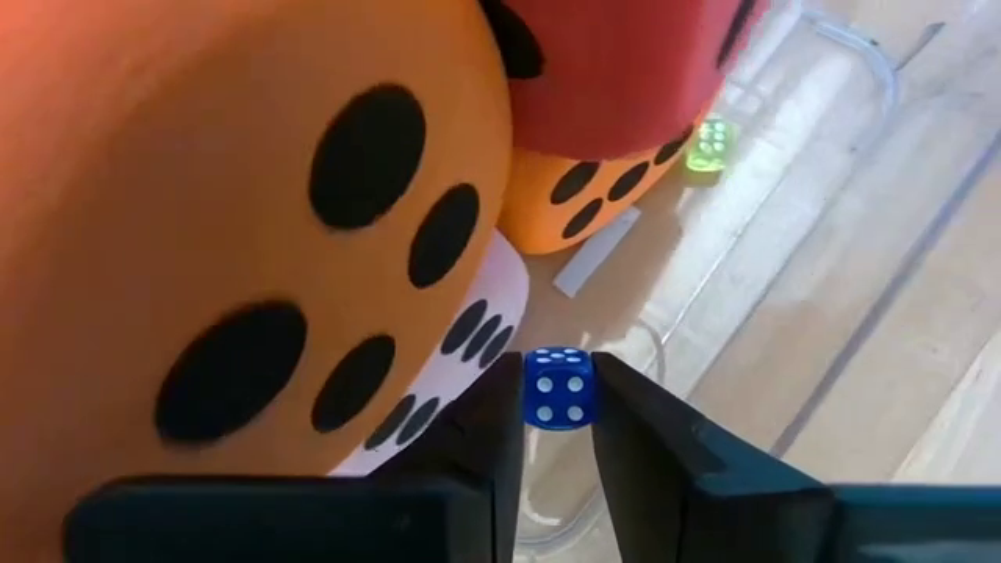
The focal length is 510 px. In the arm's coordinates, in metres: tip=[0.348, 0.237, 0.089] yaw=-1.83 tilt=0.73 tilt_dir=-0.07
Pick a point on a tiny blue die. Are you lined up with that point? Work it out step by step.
Tiny blue die: pixel (557, 388)
Going straight down, the gripper lands at: (551, 374)
Offset right in the picture ≈ 0.002 m
Offset up in the picture ≈ -0.005 m
Picture right, in the arm's axes = (cos(yaw), sin(yaw)) = (cos(-1.83), sin(-1.83)) = (-0.256, -0.967)
Picture up, in the arm's axes = (-sin(yaw), cos(yaw)) = (0.967, -0.256)
Move = offset right × picture right + offset up × picture up = 0.002 × (-0.256, -0.967) + (-0.005) × (0.967, -0.256) = (-0.005, -0.001) m
New position = tip + move = (0.348, 0.237) + (-0.005, -0.001) = (0.343, 0.236) m
Length of the move = √((-0.005)² + (-0.001)²) = 0.005 m
Lined up (within 0.02 m)? 0.005 < 0.02, so yes
